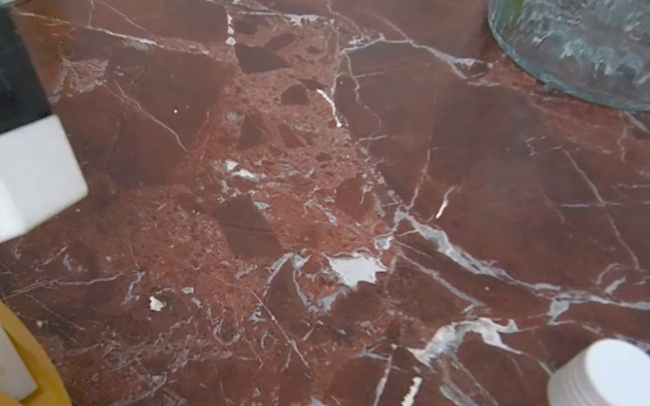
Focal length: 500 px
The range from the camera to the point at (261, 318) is 17.6 cm.
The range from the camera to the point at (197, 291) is 17.8 cm.
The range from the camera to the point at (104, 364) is 15.3 cm.
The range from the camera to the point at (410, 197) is 22.8 cm.
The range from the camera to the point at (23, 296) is 16.2 cm.
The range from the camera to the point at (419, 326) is 18.7 cm.
